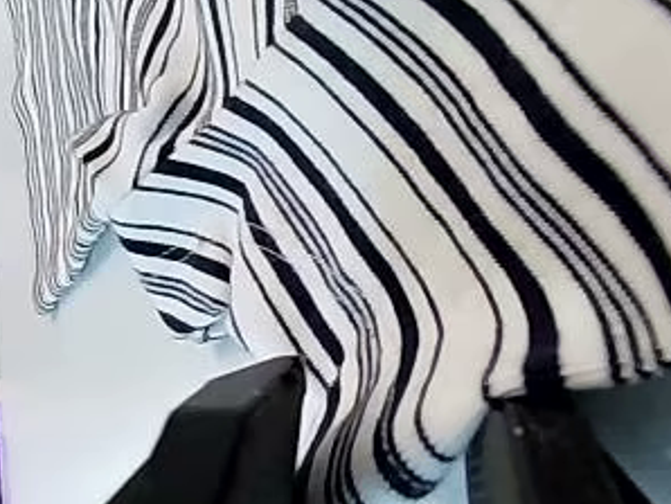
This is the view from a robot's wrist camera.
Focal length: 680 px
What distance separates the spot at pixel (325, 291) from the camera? 11.3 centimeters, roughly.
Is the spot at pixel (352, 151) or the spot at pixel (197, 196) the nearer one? The spot at pixel (352, 151) sits closer.
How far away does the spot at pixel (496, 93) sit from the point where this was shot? 8.7 centimeters, roughly.
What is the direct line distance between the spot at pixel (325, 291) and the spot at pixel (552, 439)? Approximately 5.3 centimeters.
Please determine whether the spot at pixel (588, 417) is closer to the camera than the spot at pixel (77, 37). Yes.
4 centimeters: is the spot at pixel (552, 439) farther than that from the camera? Yes.
